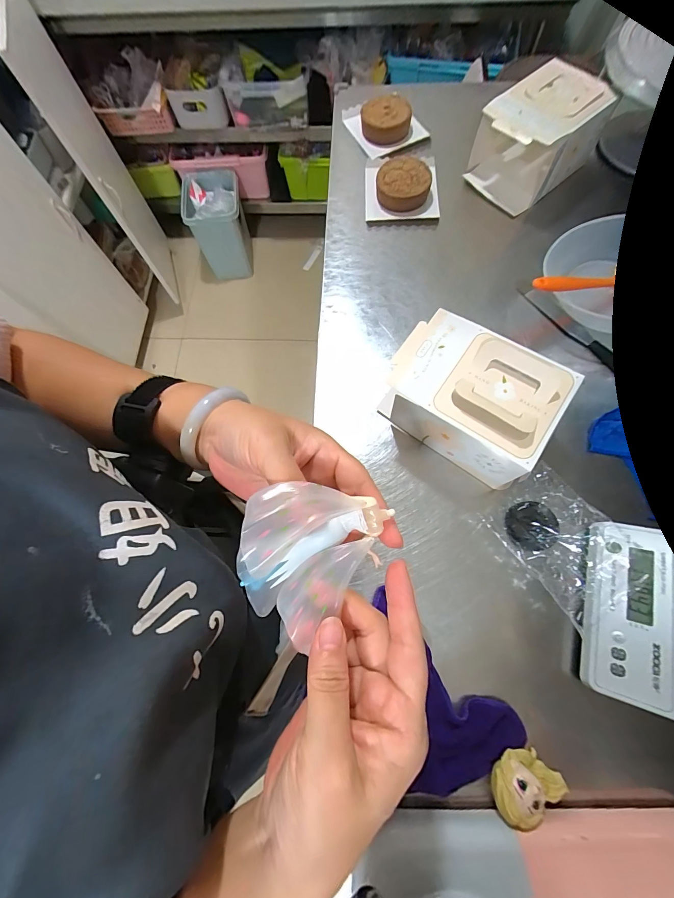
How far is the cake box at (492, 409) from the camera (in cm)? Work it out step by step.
Edges: (396, 352), (550, 438)
Real size ≈ 23.1 cm
Size in pixels = √((550 - 396)² + (438 - 352)²) = 176 px
Focal length ≈ 350 px
Depth = focal length · real size / size in pixels = 350 · 23.1 / 176 = 45.9 cm
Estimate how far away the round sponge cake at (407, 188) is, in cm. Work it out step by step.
Edges: (403, 155), (403, 213)
Real size ≈ 10.4 cm
Size in pixels = 213 - 155 = 58 px
Depth = focal length · real size / size in pixels = 350 · 10.4 / 58 = 62.8 cm
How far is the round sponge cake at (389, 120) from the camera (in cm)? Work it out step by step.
Edges: (387, 94), (386, 146)
Real size ≈ 10.0 cm
Size in pixels = √((387 - 386)² + (146 - 94)²) = 52 px
Depth = focal length · real size / size in pixels = 350 · 10.0 / 52 = 67.3 cm
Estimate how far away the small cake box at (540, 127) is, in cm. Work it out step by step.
Edges: (470, 186), (602, 80)
Real size ≈ 29.6 cm
Size in pixels = √((602 - 470)² + (186 - 80)²) = 169 px
Depth = focal length · real size / size in pixels = 350 · 29.6 / 169 = 61.3 cm
